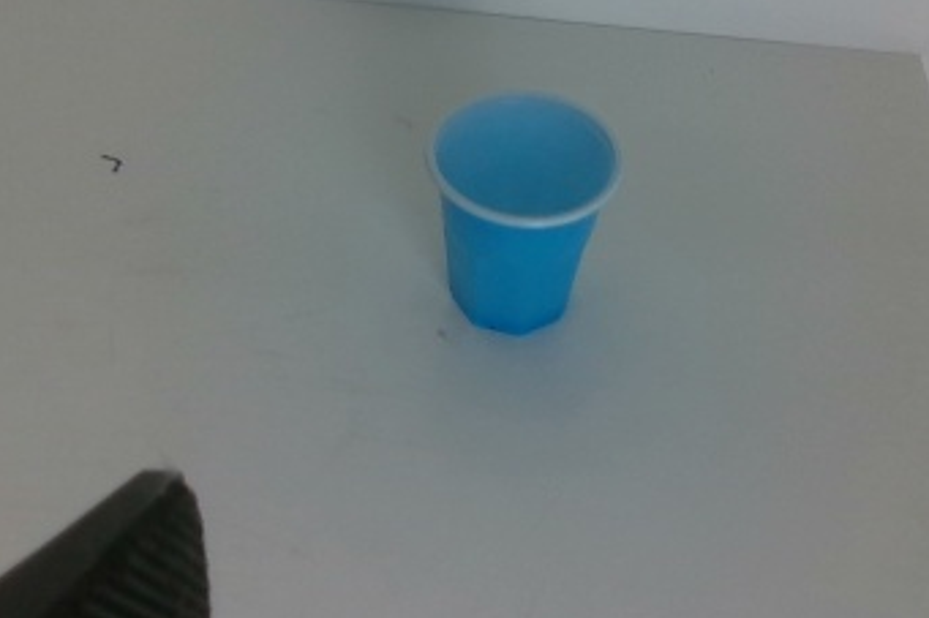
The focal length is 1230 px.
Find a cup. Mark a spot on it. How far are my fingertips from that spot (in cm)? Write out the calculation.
Where the fingertips would meet: at (578, 564), depth ≈ 11.9 cm
Cup: at (524, 153), depth ≈ 46.5 cm
Ahead = object depth - fingertip depth = 46.5 - 11.9 = 34.6 cm
Right of the fingertips ≈ 0.1 cm
Down from the fingertips ≈ -6.2 cm
Distance = sqrt(ahead^2 + right^2 + down^2) = sqrt(34.6^2 + 0.1^2 + (-6.2)^2) = 35.2 cm
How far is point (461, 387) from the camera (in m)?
0.462
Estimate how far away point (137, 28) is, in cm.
59.7
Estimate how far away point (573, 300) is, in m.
0.495
